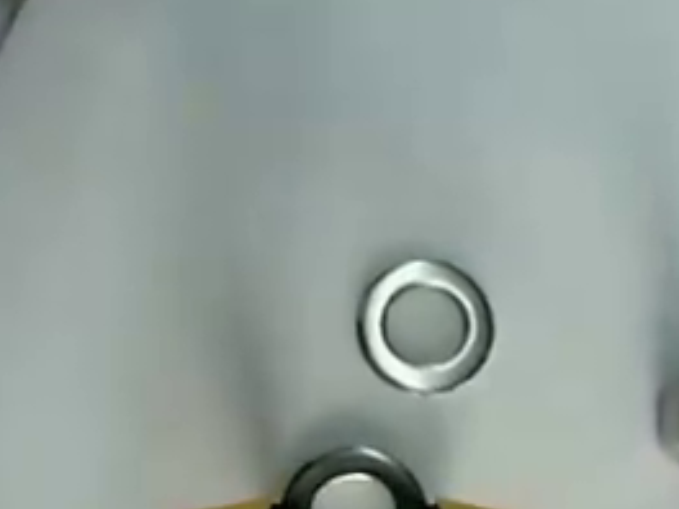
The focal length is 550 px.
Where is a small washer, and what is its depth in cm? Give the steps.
Pixel: (433, 276)
Endpoints: (370, 363), (479, 291)
Size in pixels = √((479 − 370)² + (363 − 291)²) = 131 px
Real size ≈ 3.5 cm
Distance = focal length × real size / size in pixels = 550 × 3.5 / 131 = 14.7 cm
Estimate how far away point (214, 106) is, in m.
0.170
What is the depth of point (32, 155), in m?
0.166
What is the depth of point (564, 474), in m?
0.126
